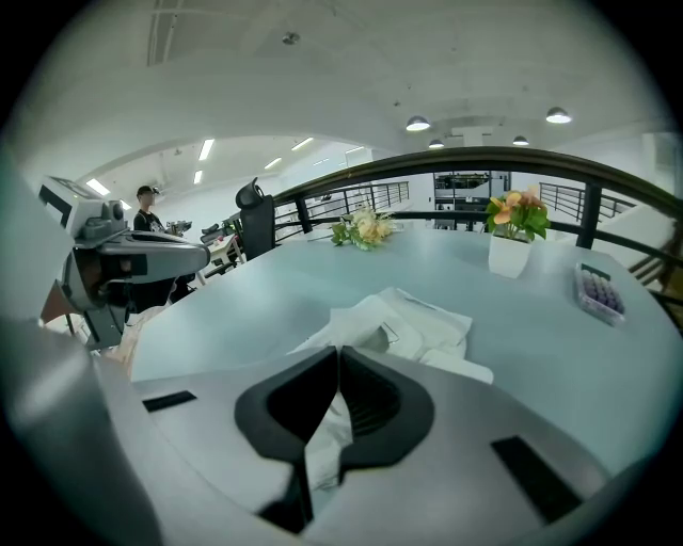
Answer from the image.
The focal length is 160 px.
Q: Can you tell how far the pack at (412, 324) is from the camera in metres?
A: 0.13 m
Q: What's the range from the camera to pixel (205, 199) in metres?
A: 3.94 m
Q: Need the closer of pixel (339, 127) and pixel (320, 187) to the camera.
A: pixel (320, 187)
Q: For this image, is pixel (204, 197) less than 8 m away from the camera? Return a boolean.
A: true
Q: Which object lies further away from the lens, pixel (474, 195) or pixel (302, 199)?
A: pixel (474, 195)
Q: For the log: distance between pixel (339, 127) and the pack at (412, 324) in metres?
A: 4.10 m
Q: Compute the depth of pixel (429, 289) in camera coordinates. [metres]
A: 0.23 m
Q: Estimate the distance that separates pixel (320, 187) and pixel (204, 197). [metres]
A: 5.58 m
